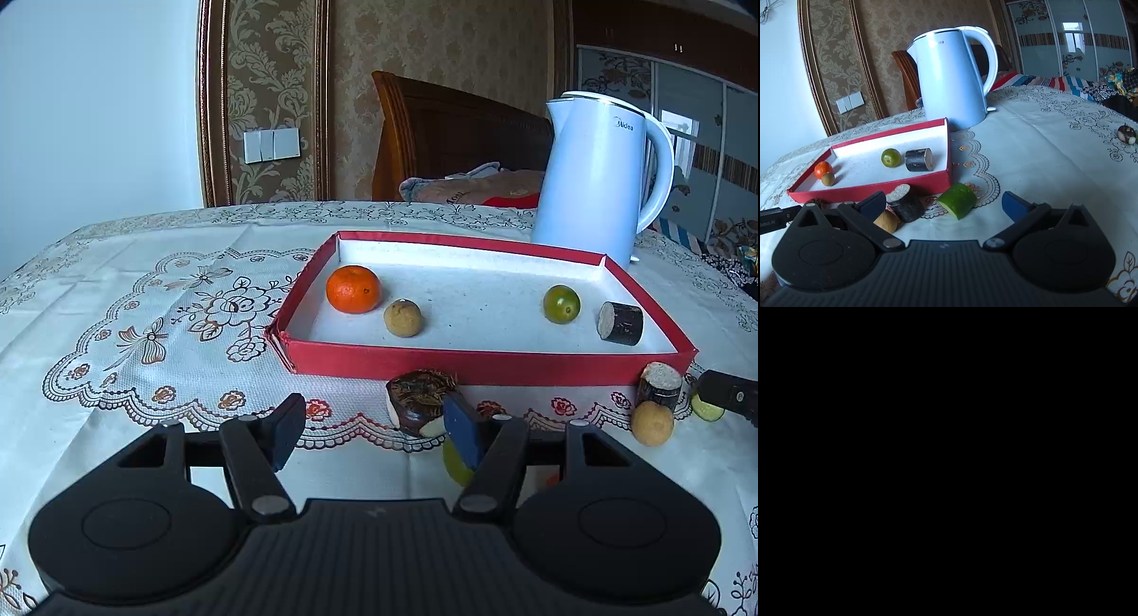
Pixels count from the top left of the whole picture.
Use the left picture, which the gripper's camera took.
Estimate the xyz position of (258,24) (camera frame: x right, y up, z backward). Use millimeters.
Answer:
(-319, 795, -688)

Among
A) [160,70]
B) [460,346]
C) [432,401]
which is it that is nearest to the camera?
[432,401]

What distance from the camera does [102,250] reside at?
1.465 ft

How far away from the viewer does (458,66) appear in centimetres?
134.8

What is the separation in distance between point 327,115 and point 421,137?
39.2 centimetres

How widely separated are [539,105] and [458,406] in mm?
2768

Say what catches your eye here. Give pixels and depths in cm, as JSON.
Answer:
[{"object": "red tray", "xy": [473, 365], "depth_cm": 21.0}, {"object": "orange mandarin", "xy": [353, 290], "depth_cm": 27.8}, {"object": "tan round fruit", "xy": [402, 318], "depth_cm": 25.4}, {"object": "white kettle", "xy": [596, 175], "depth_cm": 34.6}]

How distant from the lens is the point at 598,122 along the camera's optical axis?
0.315 metres

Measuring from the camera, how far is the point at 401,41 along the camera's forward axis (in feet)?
3.581

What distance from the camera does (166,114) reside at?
0.685 meters

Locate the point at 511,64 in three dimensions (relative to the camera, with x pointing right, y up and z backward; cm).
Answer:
(83.5, 152.5, -164.8)

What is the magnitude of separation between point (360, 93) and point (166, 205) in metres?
0.760

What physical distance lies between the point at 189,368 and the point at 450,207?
0.531m

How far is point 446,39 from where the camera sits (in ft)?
4.045

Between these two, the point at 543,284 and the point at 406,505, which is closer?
the point at 406,505

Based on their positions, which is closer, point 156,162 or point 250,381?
point 250,381

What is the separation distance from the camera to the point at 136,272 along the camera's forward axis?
367mm

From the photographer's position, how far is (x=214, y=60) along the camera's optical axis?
0.660m
